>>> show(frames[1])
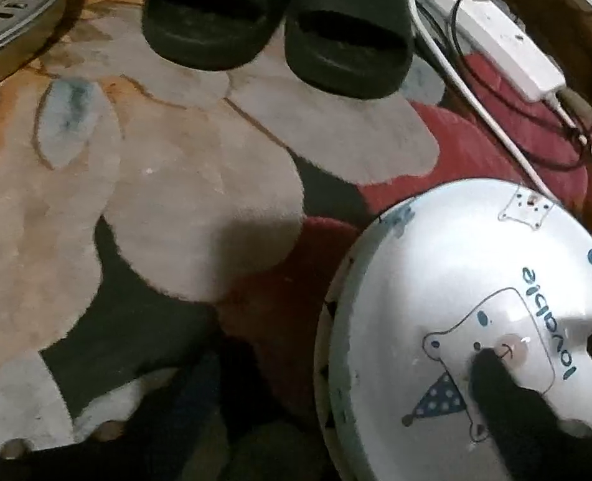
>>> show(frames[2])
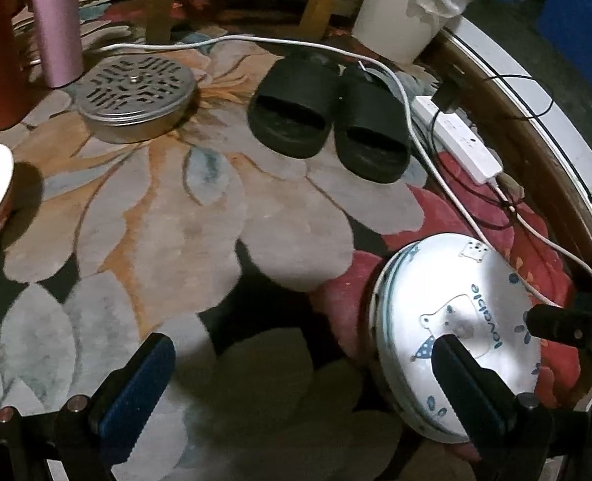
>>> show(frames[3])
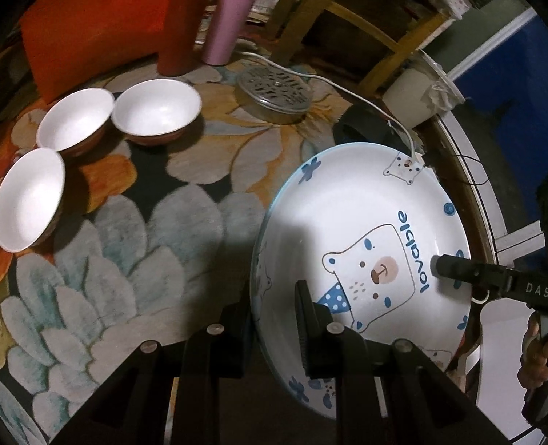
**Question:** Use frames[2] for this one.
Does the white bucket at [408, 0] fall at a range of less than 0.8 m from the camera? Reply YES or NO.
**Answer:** YES

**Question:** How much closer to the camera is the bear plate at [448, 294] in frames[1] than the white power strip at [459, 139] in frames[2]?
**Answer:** 0.250 m

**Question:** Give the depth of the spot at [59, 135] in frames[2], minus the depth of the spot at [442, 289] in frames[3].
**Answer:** 0.112 m

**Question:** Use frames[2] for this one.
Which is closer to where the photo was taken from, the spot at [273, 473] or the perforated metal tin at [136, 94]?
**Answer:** The spot at [273, 473]

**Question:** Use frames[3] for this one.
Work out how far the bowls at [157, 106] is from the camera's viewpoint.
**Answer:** Approximately 0.241 m

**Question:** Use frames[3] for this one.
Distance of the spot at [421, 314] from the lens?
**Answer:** Approximately 0.139 m

